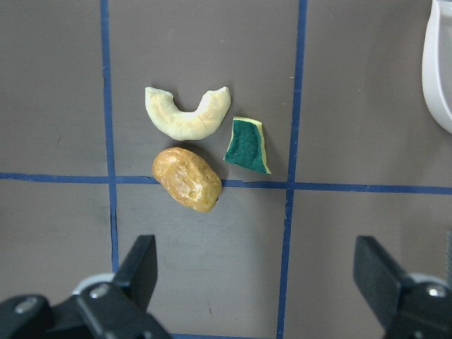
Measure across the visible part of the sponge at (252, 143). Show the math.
Actual size ≈ 6.0 cm
Endpoints: (246, 169), (258, 121)
Size in pixels = √((258 - 246)² + (169 - 121)²) = 49 px
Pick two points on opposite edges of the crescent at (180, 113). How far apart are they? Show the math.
Actual size ≈ 9.5 cm
Endpoints: (148, 113), (226, 113)
Size in pixels = 226 - 148 = 78 px
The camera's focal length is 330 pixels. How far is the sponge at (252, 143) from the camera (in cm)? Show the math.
Depth = focal length × actual size / size in pixels = 330 × 6.0 / 49 = 40.4 cm
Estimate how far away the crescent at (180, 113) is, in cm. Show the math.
Depth = focal length × actual size / size in pixels = 330 × 9.5 / 78 = 40.2 cm
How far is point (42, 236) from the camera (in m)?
0.456
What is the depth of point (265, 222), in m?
0.437
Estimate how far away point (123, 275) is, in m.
0.108
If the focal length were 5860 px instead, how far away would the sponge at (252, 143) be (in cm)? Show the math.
Depth = focal length × actual size / size in pixels = 5860 × 6.0 / 49 = 717.6 cm
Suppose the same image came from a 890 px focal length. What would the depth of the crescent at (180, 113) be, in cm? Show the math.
Depth = focal length × actual size / size in pixels = 890 × 9.5 / 78 = 108.4 cm
